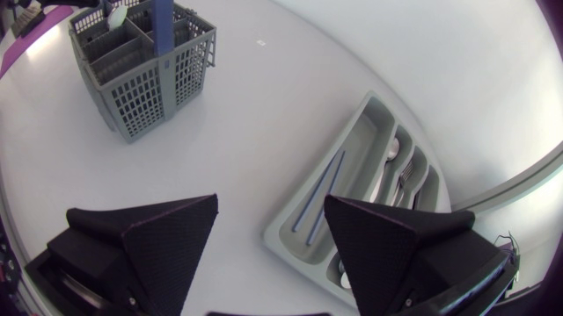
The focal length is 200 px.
**Question:** Is the spot at x=376, y=104 nearer to the camera than the spot at x=296, y=32, or the other way round? Reply in plain English.
**Answer:** Going with the spot at x=376, y=104.

**Question:** Find the distance between the spot at x=382, y=134 and the camera. (Unit: centimetres) Reply in plain English.
**Answer:** Close to 36.5cm.

**Question:** Estimate depth: the spot at x=106, y=93. (Unit: centimetres) Reply in plain English.
**Answer:** The depth is 12.9cm.

**Question:** Which is the far one, the spot at x=153, y=61 or the spot at x=245, y=126? Reply in plain English.
**Answer:** The spot at x=245, y=126.

**Question:** Depth of the spot at x=292, y=36 from the viewer? (Unit: centimetres) Reply in plain English.
**Answer:** I'd estimate 46.7cm.

**Question:** What's the straight distance from the spot at x=376, y=104 over to the spot at x=292, y=36? (Unit: centimetres) Reply in plain English.
**Answer:** Roughly 27.8cm.

**Question:** Judging from the image, how far is the spot at x=382, y=134 from the spot at x=153, y=61? (Unit: centimetres) Reply in plain English.
**Answer:** Somewhere around 40.1cm.

